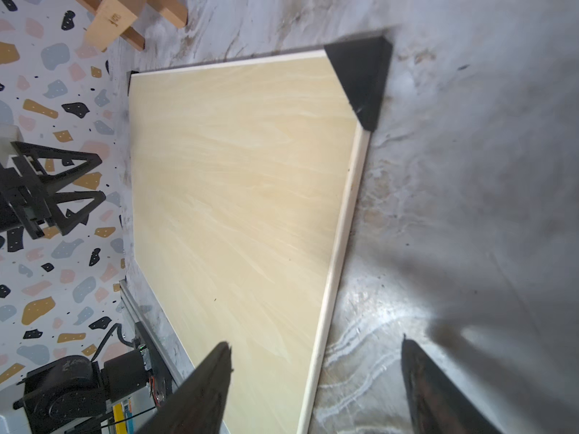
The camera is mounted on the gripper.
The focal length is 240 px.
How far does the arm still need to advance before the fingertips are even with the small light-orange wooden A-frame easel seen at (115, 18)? Roughly 21.0cm.
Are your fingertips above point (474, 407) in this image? Yes.
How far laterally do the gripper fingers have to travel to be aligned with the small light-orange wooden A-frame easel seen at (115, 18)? 18.6cm to the left.
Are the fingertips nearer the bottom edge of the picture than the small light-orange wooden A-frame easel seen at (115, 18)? Yes.
